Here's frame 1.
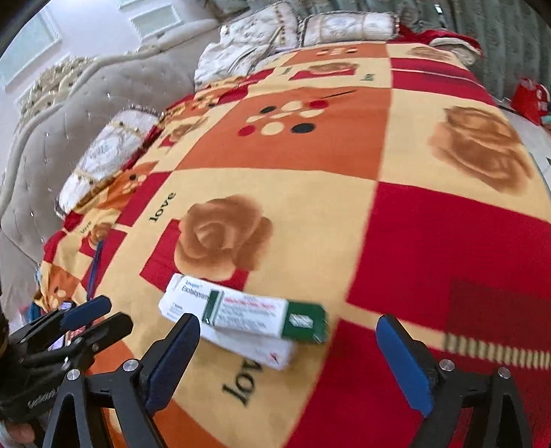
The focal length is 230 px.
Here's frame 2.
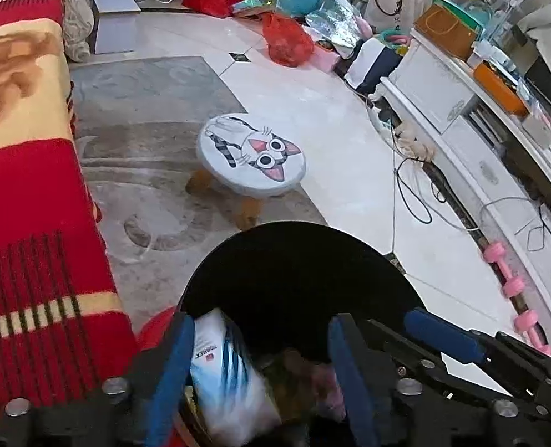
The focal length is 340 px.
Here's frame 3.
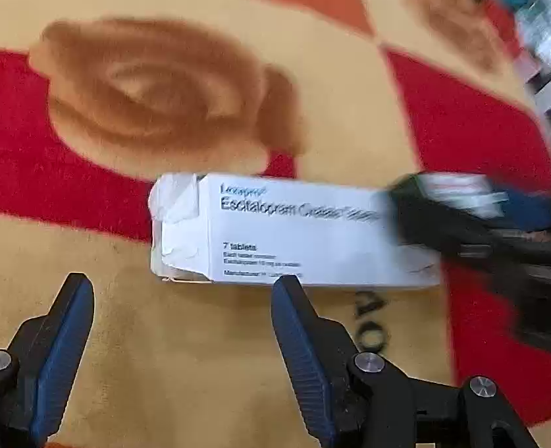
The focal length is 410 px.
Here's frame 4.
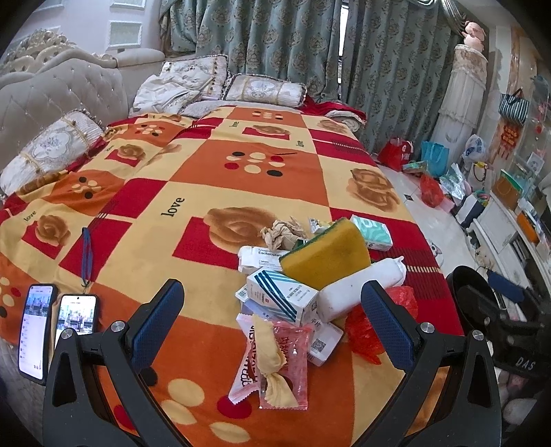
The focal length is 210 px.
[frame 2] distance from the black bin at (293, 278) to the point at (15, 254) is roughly 21.6 centimetres
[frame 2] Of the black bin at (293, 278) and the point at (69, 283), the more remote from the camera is the black bin at (293, 278).
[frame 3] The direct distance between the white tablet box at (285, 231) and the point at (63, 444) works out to 10.8 centimetres.
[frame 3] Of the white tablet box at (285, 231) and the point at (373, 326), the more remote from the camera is the point at (373, 326).
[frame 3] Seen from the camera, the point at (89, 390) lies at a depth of 12.0 centimetres.
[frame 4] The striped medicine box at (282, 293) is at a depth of 19.2 centimetres.
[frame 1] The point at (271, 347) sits 12.8 centimetres from the camera.
